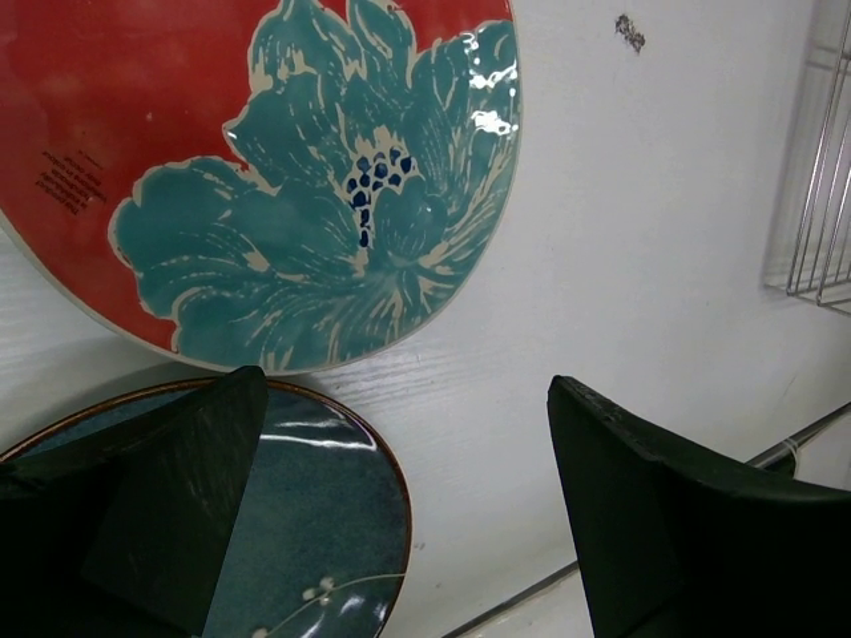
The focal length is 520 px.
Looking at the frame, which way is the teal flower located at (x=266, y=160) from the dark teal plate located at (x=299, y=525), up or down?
up
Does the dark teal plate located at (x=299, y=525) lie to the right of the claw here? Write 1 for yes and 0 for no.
0
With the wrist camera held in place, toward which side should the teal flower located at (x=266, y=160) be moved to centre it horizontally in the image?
right
